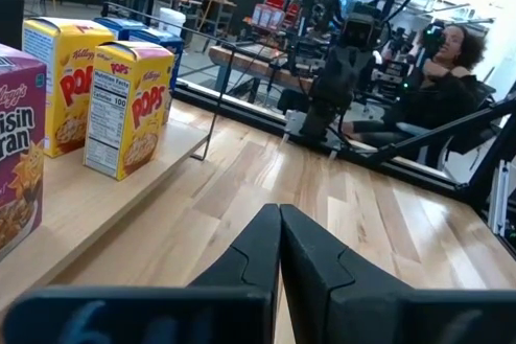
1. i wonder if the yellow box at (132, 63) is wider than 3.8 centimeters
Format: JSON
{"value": true}
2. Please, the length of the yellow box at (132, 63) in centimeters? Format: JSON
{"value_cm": 13.0}
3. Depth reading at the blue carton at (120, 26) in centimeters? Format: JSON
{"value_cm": 40.5}
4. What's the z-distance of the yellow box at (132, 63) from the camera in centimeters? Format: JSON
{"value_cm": 28.8}
